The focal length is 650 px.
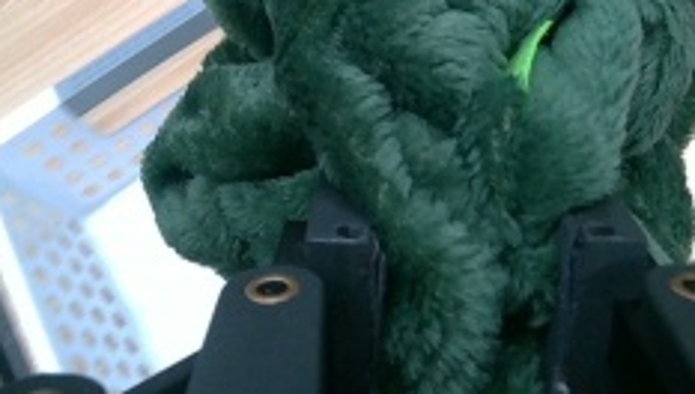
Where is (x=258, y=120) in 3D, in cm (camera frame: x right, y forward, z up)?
(-1.3, 9.4, 1.1)

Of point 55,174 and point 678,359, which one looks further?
point 55,174

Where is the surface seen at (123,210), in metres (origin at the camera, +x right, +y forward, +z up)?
(-0.115, 0.341, -0.006)

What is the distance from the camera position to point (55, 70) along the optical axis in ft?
1.271

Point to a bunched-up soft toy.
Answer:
(451, 91)

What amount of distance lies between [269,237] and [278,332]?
3.4 cm

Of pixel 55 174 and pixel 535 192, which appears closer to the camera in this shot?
pixel 535 192

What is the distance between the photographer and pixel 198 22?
0.948ft

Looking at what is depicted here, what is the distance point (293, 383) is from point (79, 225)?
0.991 ft

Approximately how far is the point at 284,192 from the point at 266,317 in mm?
31

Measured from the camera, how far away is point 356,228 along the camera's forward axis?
0.079 meters

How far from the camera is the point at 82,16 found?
1.306 ft

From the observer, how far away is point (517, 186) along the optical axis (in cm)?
8.1

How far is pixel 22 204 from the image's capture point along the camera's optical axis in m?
0.293

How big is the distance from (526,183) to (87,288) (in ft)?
0.863

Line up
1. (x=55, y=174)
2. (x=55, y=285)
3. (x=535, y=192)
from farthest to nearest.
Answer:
1. (x=55, y=174)
2. (x=55, y=285)
3. (x=535, y=192)

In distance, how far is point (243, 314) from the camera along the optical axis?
0.069m

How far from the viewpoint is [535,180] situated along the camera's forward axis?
80 millimetres
